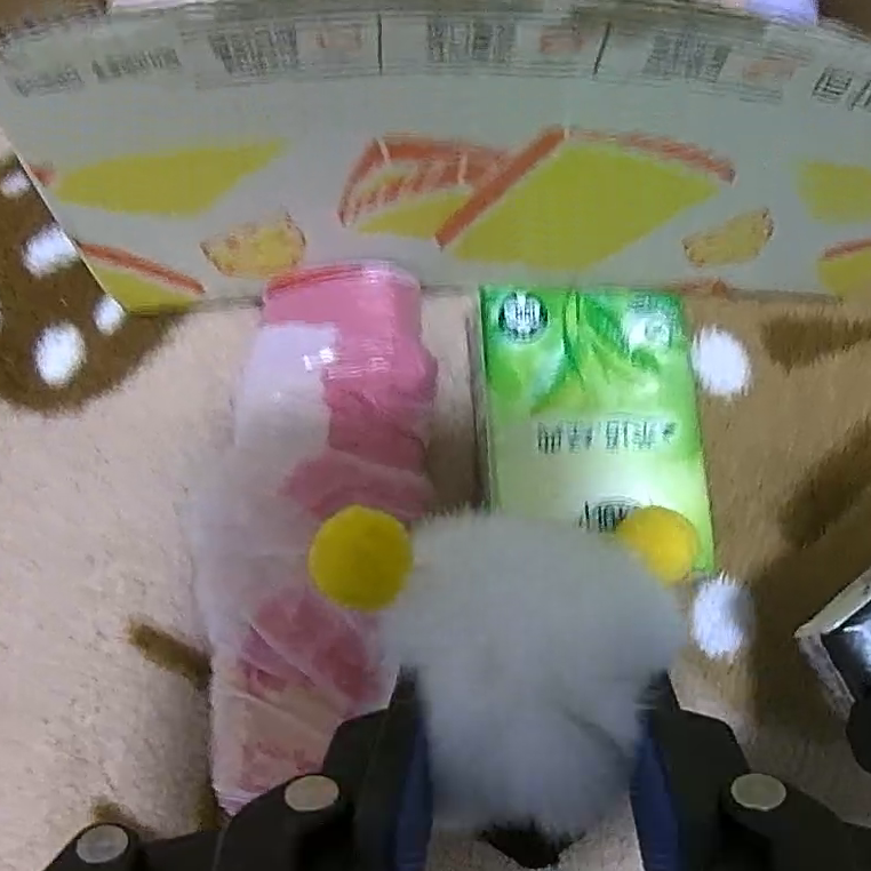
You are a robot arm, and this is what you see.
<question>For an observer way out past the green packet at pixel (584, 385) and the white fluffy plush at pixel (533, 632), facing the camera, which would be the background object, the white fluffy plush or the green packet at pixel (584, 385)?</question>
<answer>the white fluffy plush</answer>
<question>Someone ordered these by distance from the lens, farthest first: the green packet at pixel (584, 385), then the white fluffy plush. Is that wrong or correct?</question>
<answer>correct</answer>
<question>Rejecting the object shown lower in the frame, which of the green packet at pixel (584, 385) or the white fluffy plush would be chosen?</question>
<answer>the green packet</answer>
